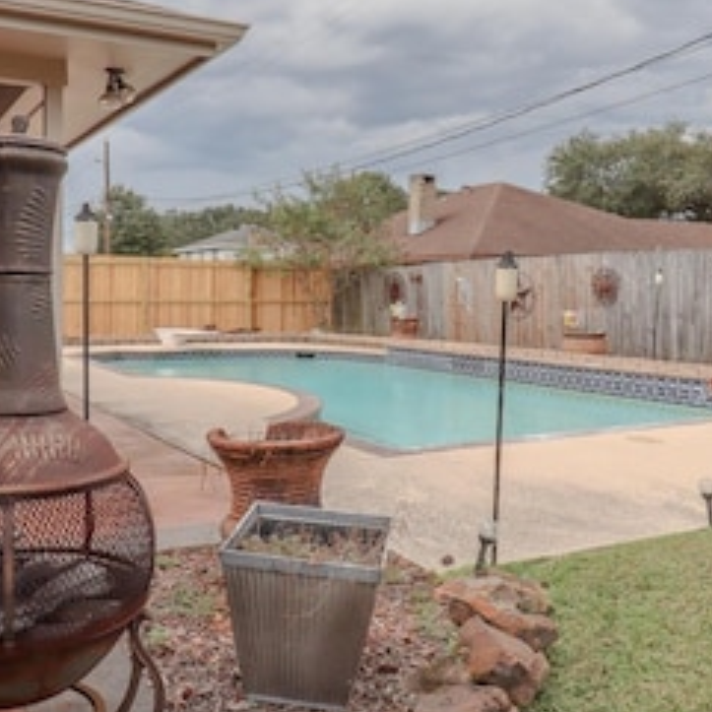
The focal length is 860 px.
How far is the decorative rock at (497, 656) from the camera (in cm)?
247.9
